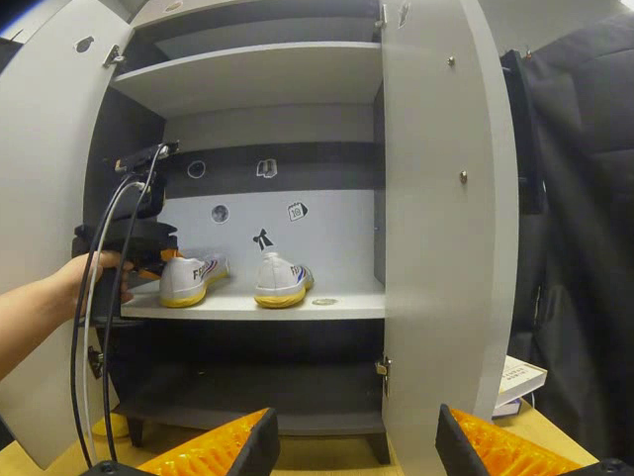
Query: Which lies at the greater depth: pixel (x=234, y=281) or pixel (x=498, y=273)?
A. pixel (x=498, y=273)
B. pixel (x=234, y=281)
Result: B.
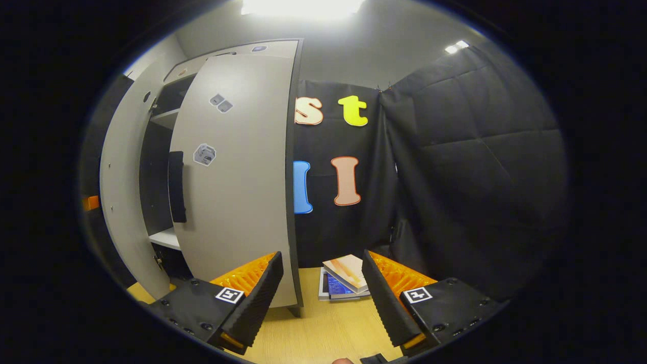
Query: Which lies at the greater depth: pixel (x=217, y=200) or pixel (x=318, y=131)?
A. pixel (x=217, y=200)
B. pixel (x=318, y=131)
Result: B.
